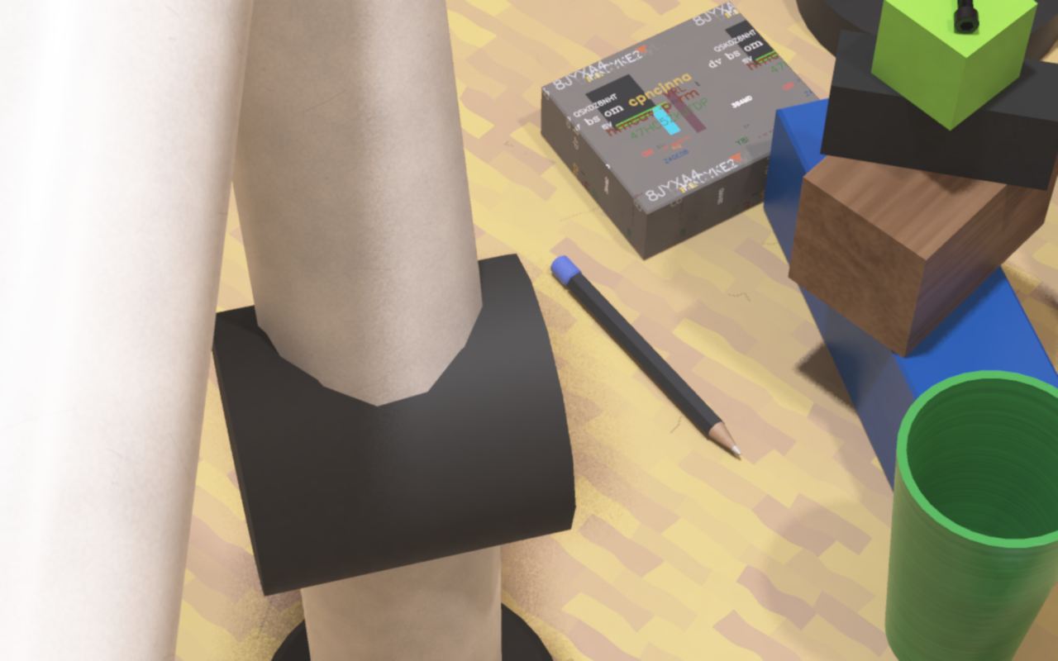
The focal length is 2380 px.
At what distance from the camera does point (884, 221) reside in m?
0.780

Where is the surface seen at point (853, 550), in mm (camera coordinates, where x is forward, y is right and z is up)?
(839, 114, -78)

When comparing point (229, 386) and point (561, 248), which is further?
point (561, 248)

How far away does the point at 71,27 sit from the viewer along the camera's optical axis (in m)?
0.397

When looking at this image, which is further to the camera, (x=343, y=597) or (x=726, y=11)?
(x=726, y=11)

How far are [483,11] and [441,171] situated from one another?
16.86 inches

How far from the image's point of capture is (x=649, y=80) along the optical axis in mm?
931

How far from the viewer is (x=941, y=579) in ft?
2.444

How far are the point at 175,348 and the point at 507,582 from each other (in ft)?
1.461

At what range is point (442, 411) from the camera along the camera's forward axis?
0.595 metres

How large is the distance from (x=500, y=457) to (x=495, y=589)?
0.099 metres

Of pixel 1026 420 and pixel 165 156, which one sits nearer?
pixel 165 156

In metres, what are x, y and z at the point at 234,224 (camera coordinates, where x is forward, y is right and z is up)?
(0.925, -0.114, 0.041)

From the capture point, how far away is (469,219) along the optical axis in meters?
0.593

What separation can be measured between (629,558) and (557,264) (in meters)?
0.127

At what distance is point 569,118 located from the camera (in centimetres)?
91.9

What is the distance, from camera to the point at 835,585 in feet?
2.725
